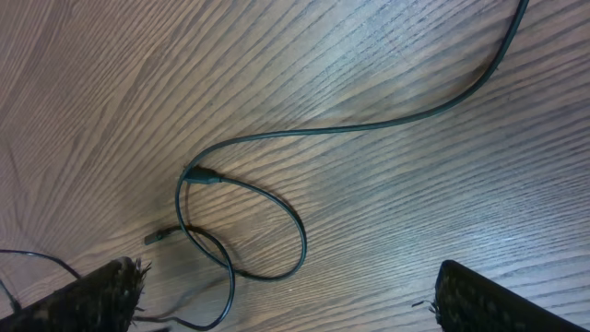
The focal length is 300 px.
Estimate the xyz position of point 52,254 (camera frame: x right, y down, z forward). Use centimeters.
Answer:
(-38.8, 14.4, 47.7)

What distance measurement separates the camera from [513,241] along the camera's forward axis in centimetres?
20.7

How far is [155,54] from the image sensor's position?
264 mm

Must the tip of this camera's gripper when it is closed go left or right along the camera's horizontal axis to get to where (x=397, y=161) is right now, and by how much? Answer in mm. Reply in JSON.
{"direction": "right", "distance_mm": 77}

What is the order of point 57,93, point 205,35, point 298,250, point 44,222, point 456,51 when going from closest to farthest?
point 456,51, point 205,35, point 298,250, point 57,93, point 44,222

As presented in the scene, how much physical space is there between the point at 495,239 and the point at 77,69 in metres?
0.409

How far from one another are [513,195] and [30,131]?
0.517m

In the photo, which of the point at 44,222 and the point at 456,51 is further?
the point at 44,222

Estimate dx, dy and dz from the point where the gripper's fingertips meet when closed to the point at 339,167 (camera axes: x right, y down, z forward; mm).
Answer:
(38, -33, 142)

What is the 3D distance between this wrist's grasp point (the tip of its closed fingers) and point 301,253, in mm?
192

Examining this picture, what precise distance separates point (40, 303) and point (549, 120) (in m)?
0.241

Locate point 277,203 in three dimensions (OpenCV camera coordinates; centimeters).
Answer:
(-1.4, 3.5, 27.3)

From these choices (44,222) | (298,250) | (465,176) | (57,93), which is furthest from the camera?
(44,222)

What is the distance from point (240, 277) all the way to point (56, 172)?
0.284 m

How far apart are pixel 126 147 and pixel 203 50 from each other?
15.0 centimetres

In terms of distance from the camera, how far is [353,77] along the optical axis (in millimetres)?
208

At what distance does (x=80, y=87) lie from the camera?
12.38 inches

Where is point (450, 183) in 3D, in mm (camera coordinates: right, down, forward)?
(111, 14, 210)

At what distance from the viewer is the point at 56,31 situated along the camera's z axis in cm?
29.9

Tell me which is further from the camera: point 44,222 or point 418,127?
point 44,222

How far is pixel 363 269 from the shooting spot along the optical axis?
0.263 meters

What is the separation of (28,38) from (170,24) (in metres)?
0.196

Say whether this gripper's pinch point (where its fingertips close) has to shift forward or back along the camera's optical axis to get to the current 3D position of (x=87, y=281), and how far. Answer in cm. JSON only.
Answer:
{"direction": "back", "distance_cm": 2.3}

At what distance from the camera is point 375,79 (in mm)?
204

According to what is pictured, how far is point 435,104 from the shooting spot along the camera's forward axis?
0.641ft

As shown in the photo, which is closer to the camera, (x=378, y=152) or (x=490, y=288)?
(x=490, y=288)

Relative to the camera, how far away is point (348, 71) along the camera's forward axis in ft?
0.684
